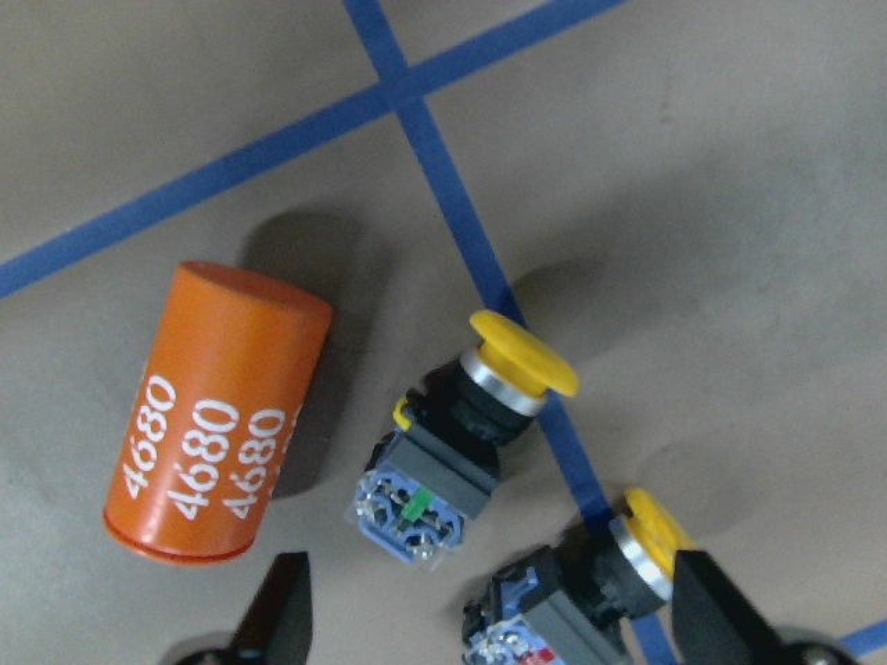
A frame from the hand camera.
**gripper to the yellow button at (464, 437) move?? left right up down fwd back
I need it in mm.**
Left by 7 mm, up by 24 mm and forward by 32 mm.

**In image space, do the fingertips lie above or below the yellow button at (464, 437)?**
Below.

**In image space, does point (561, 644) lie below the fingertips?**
Yes.

